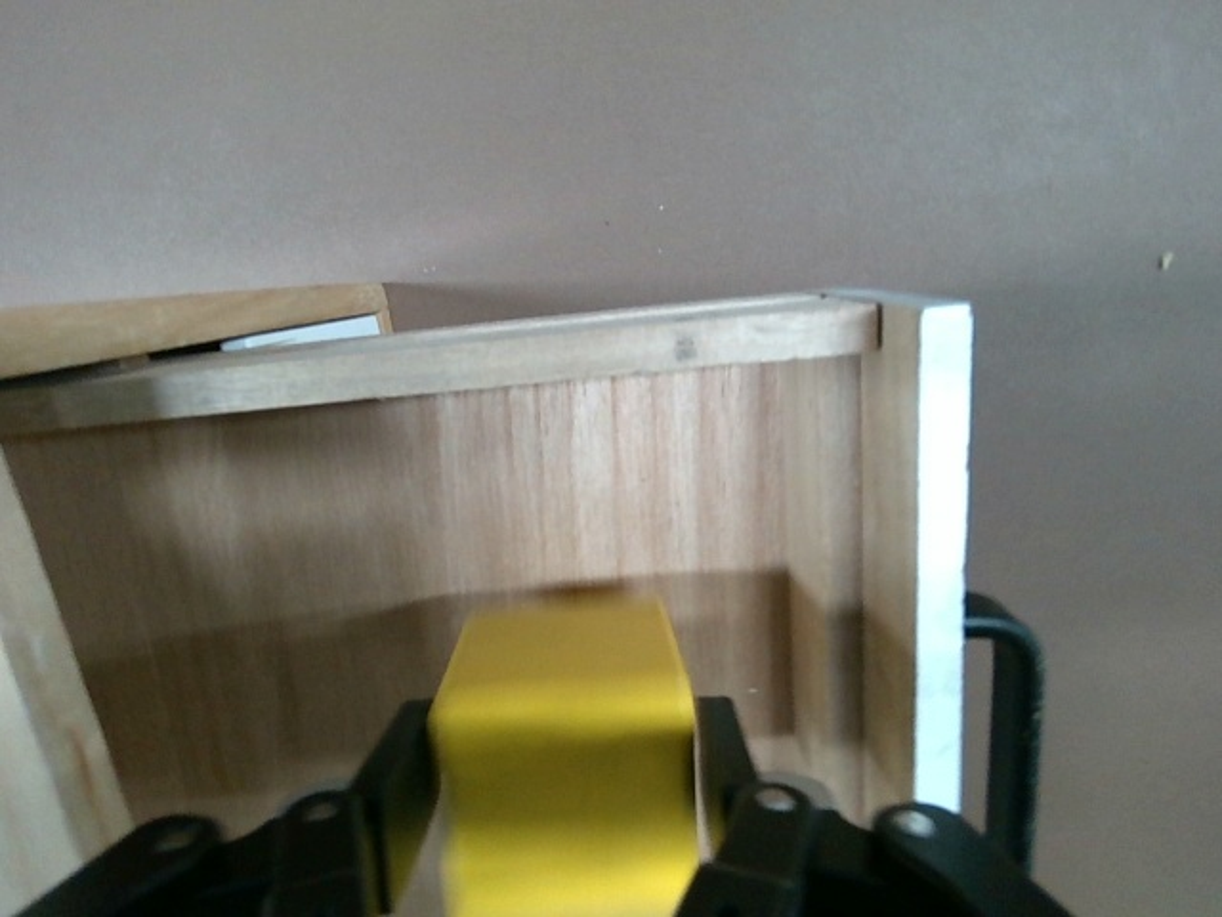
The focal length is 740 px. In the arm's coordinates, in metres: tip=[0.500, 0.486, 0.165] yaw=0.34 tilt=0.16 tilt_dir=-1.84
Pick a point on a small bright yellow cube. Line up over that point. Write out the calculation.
Small bright yellow cube: pixel (560, 749)
Spot straight below the gripper: (567, 730)
Offset right in the image ≈ 0.003 m
Offset up in the image ≈ 0.014 m (as if seen from straight overhead; perspective puts the point's pixel below the landing spot)
Image right, in the arm's axes = (cos(yaw), sin(yaw)) = (cos(0.34), sin(0.34)) = (0.943, 0.333)
Image up, in the arm's axes = (-sin(yaw), cos(yaw)) = (-0.333, 0.943)
Move = offset right × image right + offset up × image up = 0.003 × (0.943, 0.333) + 0.014 × (-0.333, 0.943) = (-0.002, 0.014) m
New position = tip + move = (0.500, 0.486) + (-0.002, 0.014) = (0.498, 0.500) m
Distance to move = √((-0.002)² + 0.014²) = 0.014 m
Already lined up (within 0.02 m)? 0.014 < 0.02, so yes
